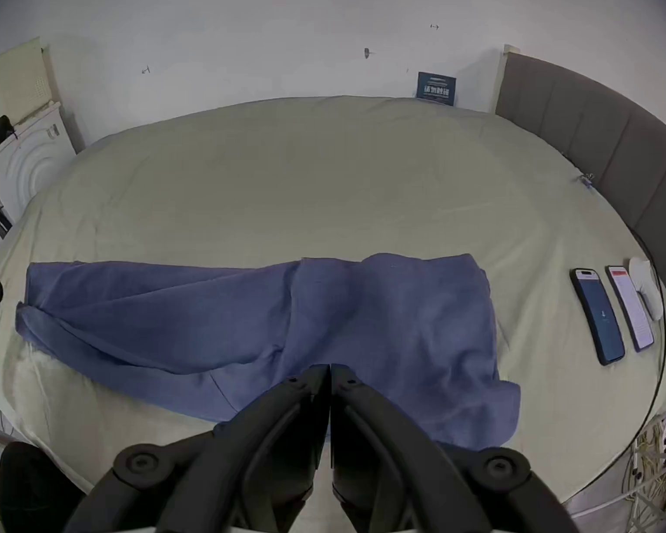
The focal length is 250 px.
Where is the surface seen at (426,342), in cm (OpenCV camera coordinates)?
(6.7, 5.4, 16.3)

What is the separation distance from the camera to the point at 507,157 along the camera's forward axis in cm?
44.9

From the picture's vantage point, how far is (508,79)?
0.63 meters

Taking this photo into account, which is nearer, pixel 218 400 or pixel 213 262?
pixel 218 400

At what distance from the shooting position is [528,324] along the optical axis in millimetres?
212

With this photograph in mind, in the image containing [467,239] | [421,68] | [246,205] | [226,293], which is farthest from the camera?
[421,68]

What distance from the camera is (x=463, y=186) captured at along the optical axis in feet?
1.20

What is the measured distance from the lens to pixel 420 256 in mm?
274

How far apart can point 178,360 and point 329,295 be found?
140mm

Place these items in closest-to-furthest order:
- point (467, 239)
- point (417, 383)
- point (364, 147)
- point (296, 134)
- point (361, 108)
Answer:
1. point (417, 383)
2. point (467, 239)
3. point (364, 147)
4. point (296, 134)
5. point (361, 108)

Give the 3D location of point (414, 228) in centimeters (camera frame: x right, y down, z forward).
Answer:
(10.4, -4.8, 30.2)

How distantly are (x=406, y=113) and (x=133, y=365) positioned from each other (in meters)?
0.82

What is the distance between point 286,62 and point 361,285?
1005 millimetres

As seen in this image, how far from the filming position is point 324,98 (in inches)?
30.77

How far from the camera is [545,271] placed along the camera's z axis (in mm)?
251

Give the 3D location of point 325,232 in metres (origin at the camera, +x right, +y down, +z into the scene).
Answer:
(-0.009, -0.042, 0.297)

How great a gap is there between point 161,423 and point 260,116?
0.77m

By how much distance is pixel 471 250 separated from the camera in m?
0.28

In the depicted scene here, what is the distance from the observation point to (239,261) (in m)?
0.27

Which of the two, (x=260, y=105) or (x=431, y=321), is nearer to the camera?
(x=431, y=321)

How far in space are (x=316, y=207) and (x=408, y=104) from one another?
673mm

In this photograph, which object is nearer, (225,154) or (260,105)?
(225,154)

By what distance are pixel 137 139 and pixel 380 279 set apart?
3.353ft
